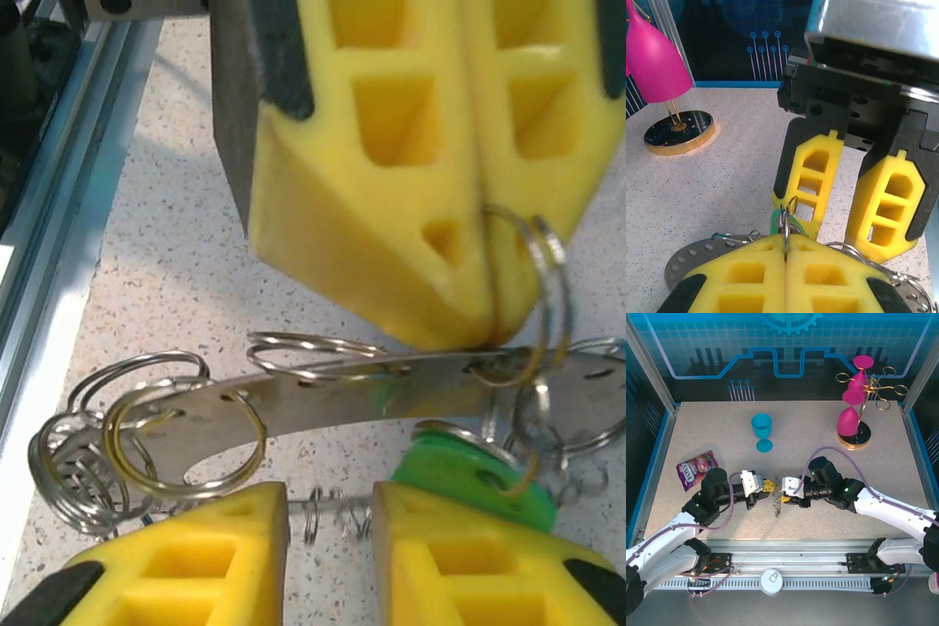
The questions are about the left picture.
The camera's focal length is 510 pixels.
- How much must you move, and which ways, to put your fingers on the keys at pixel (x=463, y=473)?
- Right 0.02 metres, up 0.01 metres, back 0.00 metres
